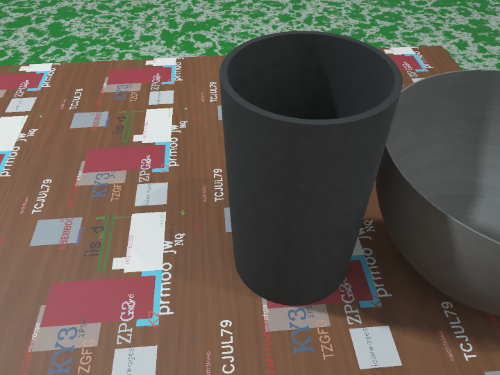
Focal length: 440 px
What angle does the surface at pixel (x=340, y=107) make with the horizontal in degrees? 89
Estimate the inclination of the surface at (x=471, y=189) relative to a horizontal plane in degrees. 47
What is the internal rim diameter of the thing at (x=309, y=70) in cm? 9
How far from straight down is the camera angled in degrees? 46
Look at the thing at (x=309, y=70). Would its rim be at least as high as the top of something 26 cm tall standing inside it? No.
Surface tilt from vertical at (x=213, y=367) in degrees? 90
